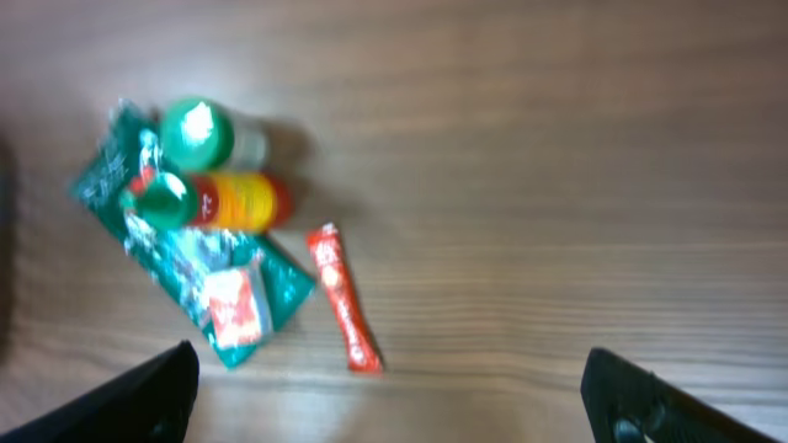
The axial distance from the jaws to the packet at pixel (x=365, y=362) is 23.6 cm.
The side offset from the fingertips to the packet at pixel (x=365, y=362) works out to 2.7 cm left.
